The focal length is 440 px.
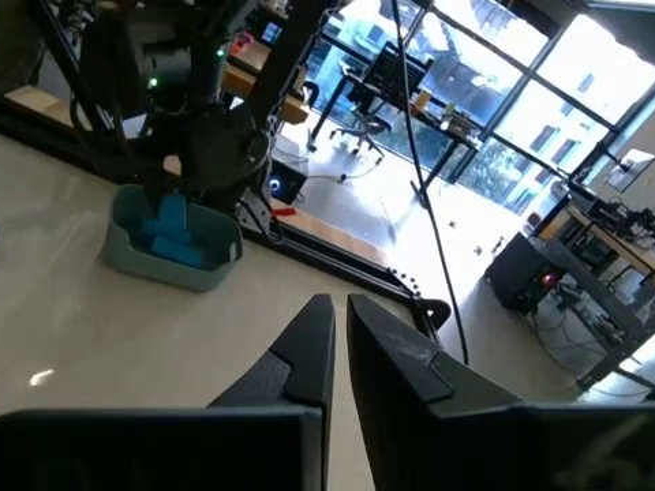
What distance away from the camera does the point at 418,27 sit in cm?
430.8

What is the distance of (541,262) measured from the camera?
3.314 m

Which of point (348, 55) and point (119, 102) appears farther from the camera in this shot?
point (348, 55)

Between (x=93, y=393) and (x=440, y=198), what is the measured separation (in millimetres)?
4691

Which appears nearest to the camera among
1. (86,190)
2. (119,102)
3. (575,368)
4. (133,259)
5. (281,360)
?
(281,360)

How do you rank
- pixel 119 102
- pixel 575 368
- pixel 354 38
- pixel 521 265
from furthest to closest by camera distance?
pixel 354 38, pixel 521 265, pixel 575 368, pixel 119 102

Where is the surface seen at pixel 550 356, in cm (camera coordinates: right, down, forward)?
(151.6, 75.7, 309.0)

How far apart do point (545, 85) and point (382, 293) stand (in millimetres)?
4652

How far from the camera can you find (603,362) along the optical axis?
9.616ft

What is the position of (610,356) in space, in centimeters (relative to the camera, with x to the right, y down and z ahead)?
(181.3, 71.3, 292.1)

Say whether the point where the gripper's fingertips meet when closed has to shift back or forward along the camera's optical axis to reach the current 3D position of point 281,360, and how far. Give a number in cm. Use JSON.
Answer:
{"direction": "back", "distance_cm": 3.8}

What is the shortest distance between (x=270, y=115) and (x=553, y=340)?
331.4cm

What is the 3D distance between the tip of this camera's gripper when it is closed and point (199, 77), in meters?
0.330

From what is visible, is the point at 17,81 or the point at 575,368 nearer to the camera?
the point at 17,81

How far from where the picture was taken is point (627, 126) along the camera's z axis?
4.659 m

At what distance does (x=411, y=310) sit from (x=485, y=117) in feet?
14.471

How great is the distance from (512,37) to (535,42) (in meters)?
0.239

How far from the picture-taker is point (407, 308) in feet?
2.504

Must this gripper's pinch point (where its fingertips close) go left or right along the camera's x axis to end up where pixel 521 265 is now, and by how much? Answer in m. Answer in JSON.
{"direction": "right", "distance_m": 1.465}

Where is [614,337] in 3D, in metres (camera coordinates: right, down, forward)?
(1.911, 0.613, 3.035)

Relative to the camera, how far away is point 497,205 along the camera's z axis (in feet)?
16.383

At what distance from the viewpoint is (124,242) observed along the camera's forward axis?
45.3 centimetres

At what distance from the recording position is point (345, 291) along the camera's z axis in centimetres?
70.6

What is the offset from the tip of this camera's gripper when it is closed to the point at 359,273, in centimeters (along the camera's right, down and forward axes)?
(4.7, 2.9, 63.3)

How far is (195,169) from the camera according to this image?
0.409m

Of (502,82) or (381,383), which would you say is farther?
(502,82)

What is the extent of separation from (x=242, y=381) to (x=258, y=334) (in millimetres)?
468
